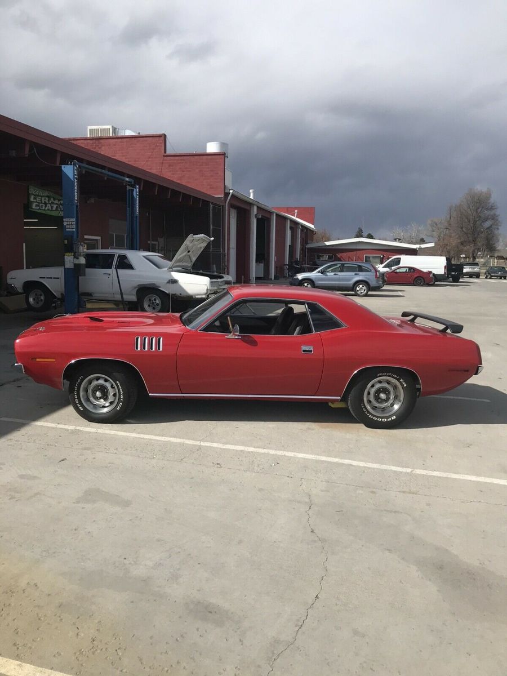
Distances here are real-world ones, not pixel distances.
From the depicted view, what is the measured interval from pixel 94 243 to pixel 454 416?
15.1 metres

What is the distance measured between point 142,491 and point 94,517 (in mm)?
438

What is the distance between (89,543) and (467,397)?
198 inches

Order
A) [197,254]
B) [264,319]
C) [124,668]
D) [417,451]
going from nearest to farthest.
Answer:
[124,668], [417,451], [264,319], [197,254]

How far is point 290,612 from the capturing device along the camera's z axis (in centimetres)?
247

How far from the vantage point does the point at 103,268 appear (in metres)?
12.5

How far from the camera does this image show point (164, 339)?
187 inches

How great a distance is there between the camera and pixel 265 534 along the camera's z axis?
10.3 feet

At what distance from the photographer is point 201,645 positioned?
2.25 metres

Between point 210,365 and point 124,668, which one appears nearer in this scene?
point 124,668

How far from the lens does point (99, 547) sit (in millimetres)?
2932

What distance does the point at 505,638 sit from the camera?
2.35 meters

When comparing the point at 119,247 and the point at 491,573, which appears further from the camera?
the point at 119,247

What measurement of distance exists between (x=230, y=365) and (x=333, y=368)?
97 centimetres

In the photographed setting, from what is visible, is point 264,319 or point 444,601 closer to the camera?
point 444,601

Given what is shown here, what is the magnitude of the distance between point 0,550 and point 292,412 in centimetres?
322

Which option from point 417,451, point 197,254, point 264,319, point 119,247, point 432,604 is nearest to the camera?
point 432,604

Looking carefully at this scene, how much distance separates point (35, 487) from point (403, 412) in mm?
3332

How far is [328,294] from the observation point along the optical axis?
5199 millimetres

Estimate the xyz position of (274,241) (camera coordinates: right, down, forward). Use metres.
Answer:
(1.44, -6.59, 34.44)

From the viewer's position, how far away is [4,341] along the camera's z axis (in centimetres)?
907

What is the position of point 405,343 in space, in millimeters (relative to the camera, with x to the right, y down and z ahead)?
(1465, 51, 4852)

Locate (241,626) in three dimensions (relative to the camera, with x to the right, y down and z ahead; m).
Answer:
(-0.06, 1.35, 2.36)
